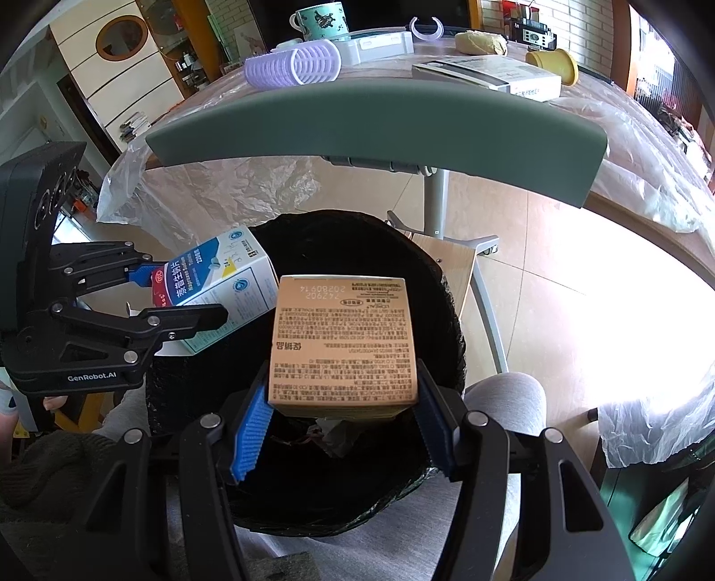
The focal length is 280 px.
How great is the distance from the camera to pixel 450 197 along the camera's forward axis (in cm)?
110.2

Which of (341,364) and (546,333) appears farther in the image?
(546,333)

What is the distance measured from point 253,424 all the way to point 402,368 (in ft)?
0.193

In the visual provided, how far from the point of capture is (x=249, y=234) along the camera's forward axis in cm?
16.9

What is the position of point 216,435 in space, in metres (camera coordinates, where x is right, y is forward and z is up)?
(-0.038, 0.070, -0.040)

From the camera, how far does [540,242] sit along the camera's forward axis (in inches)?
36.32

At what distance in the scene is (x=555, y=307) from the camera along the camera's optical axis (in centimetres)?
79.2

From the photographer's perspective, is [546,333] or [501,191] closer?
[546,333]

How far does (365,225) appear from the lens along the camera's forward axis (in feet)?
0.649

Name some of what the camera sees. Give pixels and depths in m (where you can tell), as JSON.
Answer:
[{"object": "bin", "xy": [357, 233], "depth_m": 0.205}, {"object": "patterned mug", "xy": [322, 17]}, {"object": "yellow cup", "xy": [554, 64]}, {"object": "tan cardboard box", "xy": [344, 344], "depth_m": 0.106}, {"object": "lilac hair roller", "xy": [293, 67], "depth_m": 0.117}, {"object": "tablet box", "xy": [219, 286], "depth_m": 0.148}]

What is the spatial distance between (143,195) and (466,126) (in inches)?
17.28

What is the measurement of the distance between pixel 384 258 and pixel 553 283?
39.28 inches

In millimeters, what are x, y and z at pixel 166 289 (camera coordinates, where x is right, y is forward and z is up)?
(-109, 144, 7)

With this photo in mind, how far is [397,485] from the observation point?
11.3 centimetres

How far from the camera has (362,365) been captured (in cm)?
10.2

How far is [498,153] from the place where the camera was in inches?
3.29

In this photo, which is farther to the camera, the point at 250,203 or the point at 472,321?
the point at 472,321

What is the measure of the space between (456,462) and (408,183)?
1324mm
